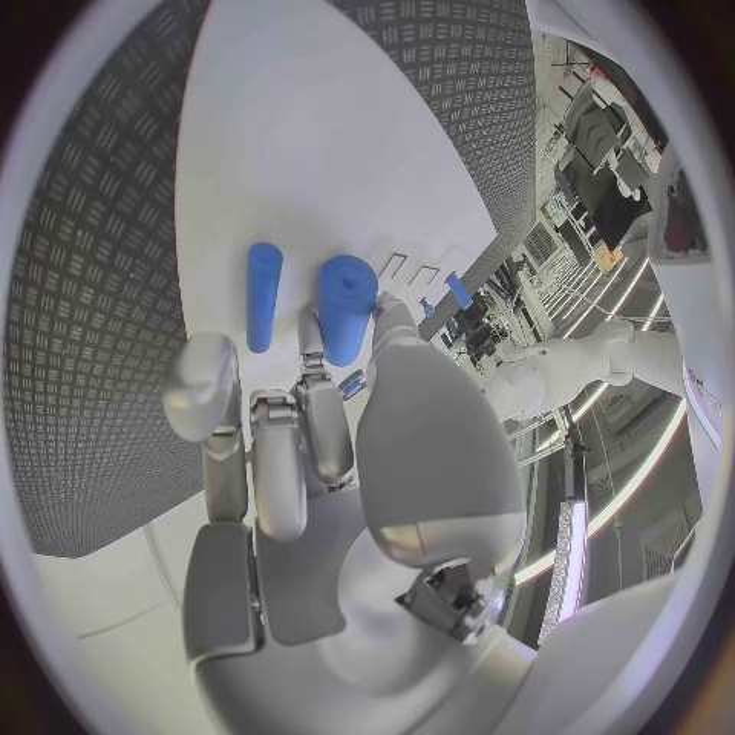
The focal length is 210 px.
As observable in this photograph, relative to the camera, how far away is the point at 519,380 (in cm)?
29.3
